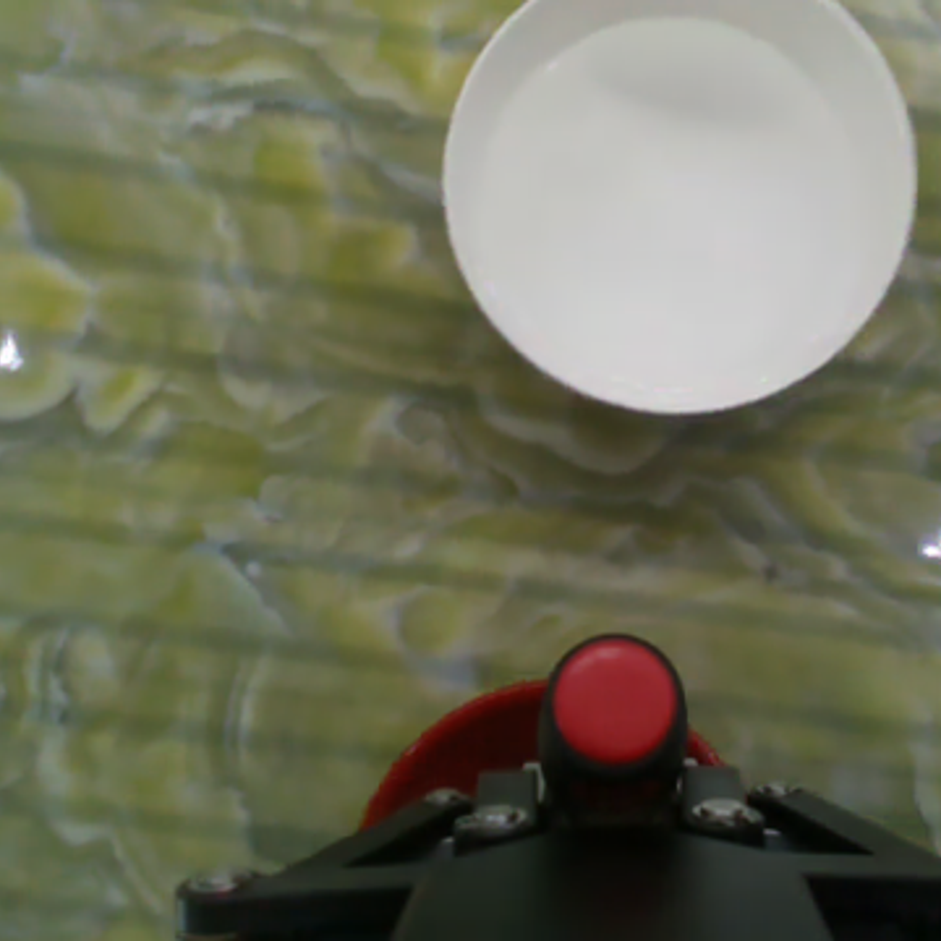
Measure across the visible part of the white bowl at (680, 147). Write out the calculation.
True size ≈ 18.3 cm
Edges: (445, 206), (913, 206)
Apparent size = 913 - 445 = 468 px
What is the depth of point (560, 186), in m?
0.508
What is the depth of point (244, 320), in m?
0.526
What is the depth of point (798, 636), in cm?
53.6
